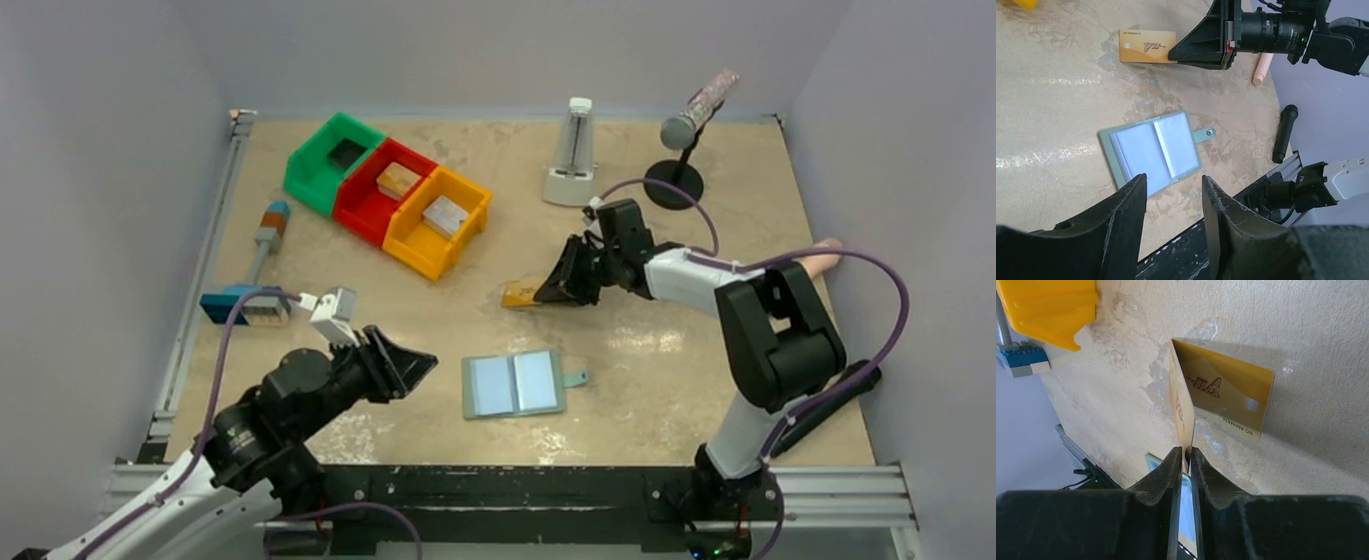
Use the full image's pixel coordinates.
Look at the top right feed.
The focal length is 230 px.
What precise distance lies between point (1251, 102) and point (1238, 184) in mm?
234

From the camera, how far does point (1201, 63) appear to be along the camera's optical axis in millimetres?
348

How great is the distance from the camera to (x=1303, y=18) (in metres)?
0.315

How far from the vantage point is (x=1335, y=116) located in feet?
2.212

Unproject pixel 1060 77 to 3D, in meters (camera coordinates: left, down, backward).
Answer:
(0.146, -0.076, -0.263)

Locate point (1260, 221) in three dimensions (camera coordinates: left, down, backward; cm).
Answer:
(-2.5, 2.7, -7.5)

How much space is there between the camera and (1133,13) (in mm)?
365

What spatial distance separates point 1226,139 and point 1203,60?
0.652ft

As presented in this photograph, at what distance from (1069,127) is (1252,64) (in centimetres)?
56.0

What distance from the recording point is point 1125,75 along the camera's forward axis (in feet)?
1.080

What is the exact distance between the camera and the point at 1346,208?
0.692 m

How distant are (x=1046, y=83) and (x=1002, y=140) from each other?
7.7 centimetres

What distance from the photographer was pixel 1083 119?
0.898 ft

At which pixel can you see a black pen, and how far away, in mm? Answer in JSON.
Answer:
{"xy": [1284, 134], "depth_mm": 666}

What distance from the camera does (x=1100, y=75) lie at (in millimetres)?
300

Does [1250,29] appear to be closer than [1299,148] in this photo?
Yes

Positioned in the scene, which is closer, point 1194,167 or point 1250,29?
point 1250,29

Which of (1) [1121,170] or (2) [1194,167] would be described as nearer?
(1) [1121,170]
